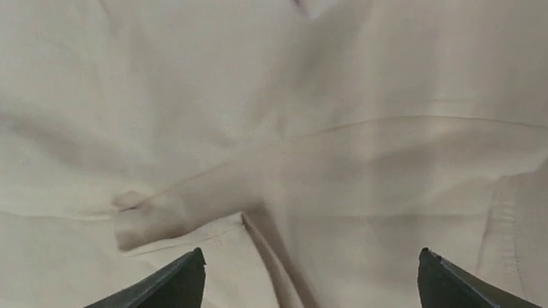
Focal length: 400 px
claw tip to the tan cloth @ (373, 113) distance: 0.105 metres
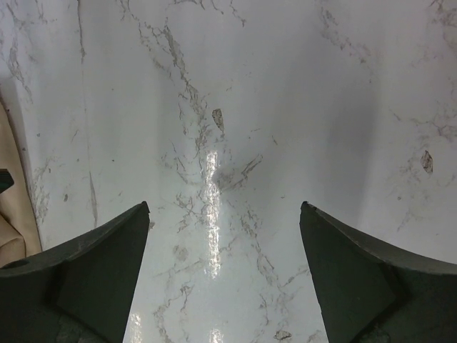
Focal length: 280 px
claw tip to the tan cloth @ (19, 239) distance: 0.219 metres
